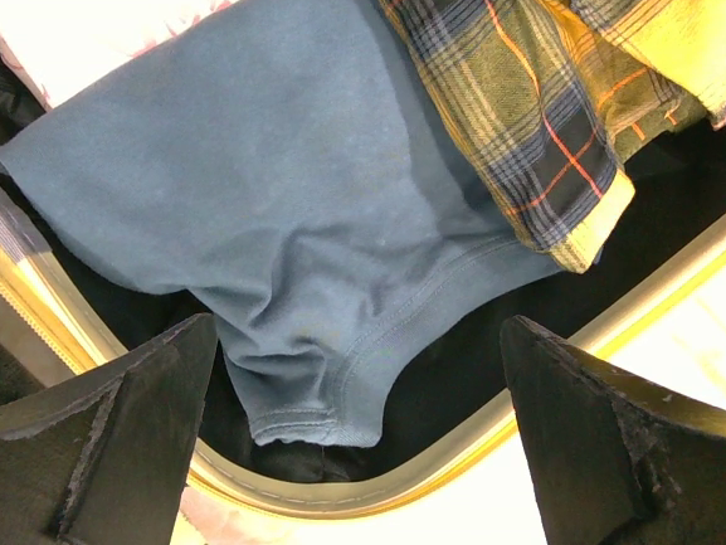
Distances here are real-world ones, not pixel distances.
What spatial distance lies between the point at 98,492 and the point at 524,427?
10.0cm

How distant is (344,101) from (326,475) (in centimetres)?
16.6

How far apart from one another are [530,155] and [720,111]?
0.09m

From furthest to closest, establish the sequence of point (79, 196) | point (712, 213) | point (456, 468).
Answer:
point (712, 213), point (456, 468), point (79, 196)

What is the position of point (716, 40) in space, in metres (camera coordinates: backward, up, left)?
(-0.195, 0.093, -0.141)

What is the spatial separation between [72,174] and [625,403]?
0.628ft

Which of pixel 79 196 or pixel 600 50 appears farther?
pixel 600 50

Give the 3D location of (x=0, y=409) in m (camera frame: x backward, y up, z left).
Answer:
(-0.081, -0.023, 0.061)

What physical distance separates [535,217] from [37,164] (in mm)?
201

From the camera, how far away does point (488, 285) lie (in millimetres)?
265

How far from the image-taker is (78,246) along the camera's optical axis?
0.19 meters

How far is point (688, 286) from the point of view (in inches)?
8.40

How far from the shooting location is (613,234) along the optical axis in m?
0.26

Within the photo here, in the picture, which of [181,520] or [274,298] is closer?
[274,298]

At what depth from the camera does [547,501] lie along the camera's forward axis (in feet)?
0.38

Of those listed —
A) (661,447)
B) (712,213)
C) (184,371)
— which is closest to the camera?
(661,447)

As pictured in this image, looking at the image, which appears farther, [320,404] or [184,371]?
[320,404]

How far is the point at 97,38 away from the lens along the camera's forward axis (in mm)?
192

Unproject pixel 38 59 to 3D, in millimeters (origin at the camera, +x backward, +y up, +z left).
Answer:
(-190, 84, 129)

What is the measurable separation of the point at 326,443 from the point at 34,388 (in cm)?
14.8

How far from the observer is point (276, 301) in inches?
8.48

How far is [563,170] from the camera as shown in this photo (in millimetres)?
214

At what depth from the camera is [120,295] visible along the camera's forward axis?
209mm
